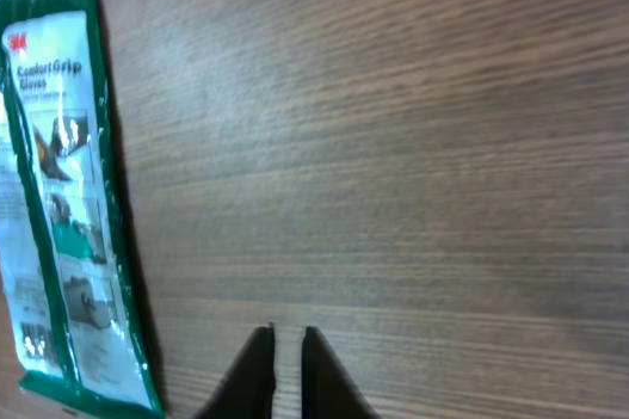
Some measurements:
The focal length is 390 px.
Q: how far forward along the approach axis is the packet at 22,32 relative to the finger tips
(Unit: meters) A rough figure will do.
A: The packet at 22,32: 0.15 meters.
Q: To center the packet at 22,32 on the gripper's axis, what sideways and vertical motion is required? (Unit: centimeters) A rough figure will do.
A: Move 14 centimeters left and 7 centimeters up.
